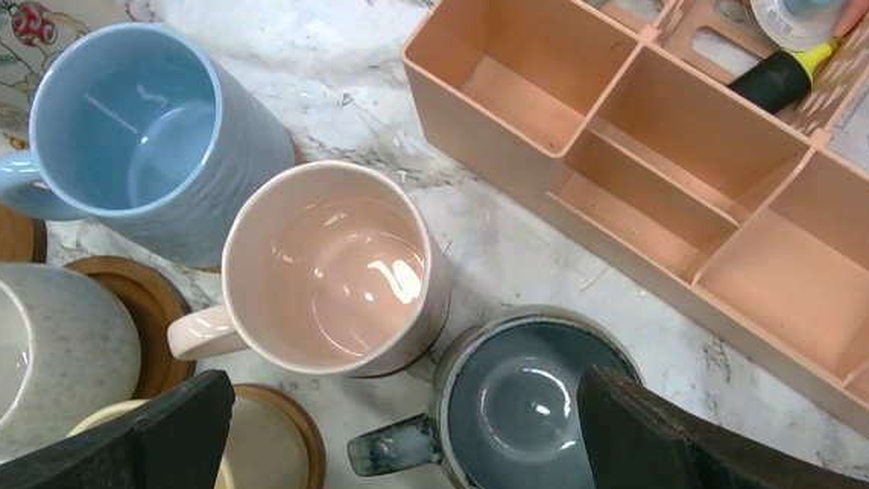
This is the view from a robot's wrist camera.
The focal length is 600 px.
[request] remaining fingertip advance to the grey-teal mug at [500, 424]? Roughly is fine.
[reply] 4 centimeters or so.
[request] Relative to the TCP, is the peach desk organizer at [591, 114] off to the right? (yes/no)
[reply] yes
[request] Along the tool's pointing axis, how far past the tip is the peach desk organizer? Roughly is fine.
[reply] 13 centimeters in the pointing direction.
[request] For the next grasp on the grey-teal mug at [500, 424], shift left or shift right?
[reply] Looks like right.
